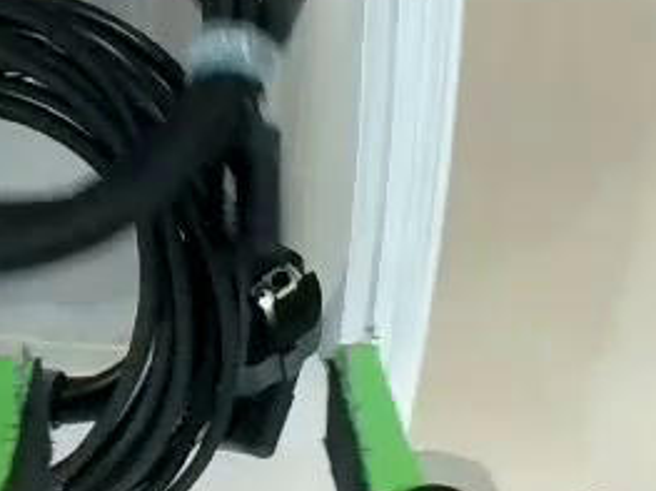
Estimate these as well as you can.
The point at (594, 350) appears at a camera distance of 31.6 cm.
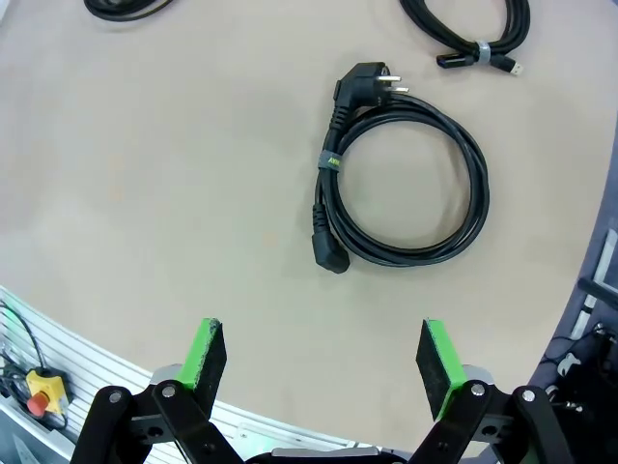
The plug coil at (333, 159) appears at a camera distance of 27.4 cm.
